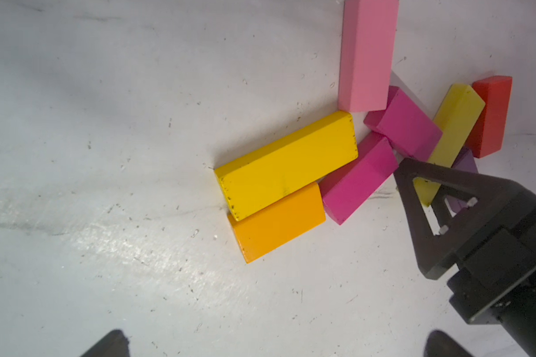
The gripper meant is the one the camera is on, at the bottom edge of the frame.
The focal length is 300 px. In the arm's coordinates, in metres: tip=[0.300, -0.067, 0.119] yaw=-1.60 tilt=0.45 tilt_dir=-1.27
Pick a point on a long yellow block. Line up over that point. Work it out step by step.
Long yellow block: at (285, 165)
Going straight down, the gripper lands at: (211, 216)
Error right in the picture ≈ 0.043 m
Error up in the picture ≈ 0.029 m
Picture right, in the arm's axes = (cos(yaw), sin(yaw)) = (cos(-1.60), sin(-1.60)) = (-0.029, -1.000)
Picture up, in the arm's axes = (-sin(yaw), cos(yaw)) = (1.000, -0.029)
Move = error right × picture right + error up × picture up = 0.043 × (-0.029, -1.000) + 0.029 × (1.000, -0.029) = (0.028, -0.044) m
Target = tip + move = (0.300, -0.067) + (0.028, -0.044) = (0.328, -0.111) m
Length of the move = √(0.028² + (-0.044)²) = 0.052 m
Lined up before moving (within 0.02 m)? 0.052 ≥ 0.02, so no
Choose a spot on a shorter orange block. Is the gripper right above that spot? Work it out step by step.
Shorter orange block: at (276, 222)
Going straight down, the gripper lands at: (211, 216)
Error right in the picture ≈ 0.036 m
Error up in the picture ≈ -0.005 m
Picture right, in the arm's axes = (cos(yaw), sin(yaw)) = (cos(-1.60), sin(-1.60)) = (-0.029, -1.000)
Picture up, in the arm's axes = (-sin(yaw), cos(yaw)) = (1.000, -0.029)
Move = error right × picture right + error up × picture up = 0.036 × (-0.029, -1.000) + (-0.005) × (1.000, -0.029) = (-0.006, -0.036) m
Target = tip + move = (0.300, -0.067) + (-0.006, -0.036) = (0.294, -0.103) m
Length of the move = √((-0.006)² + (-0.036)²) = 0.036 m
Lined up (within 0.02 m)? 0.036 ≥ 0.02, so no
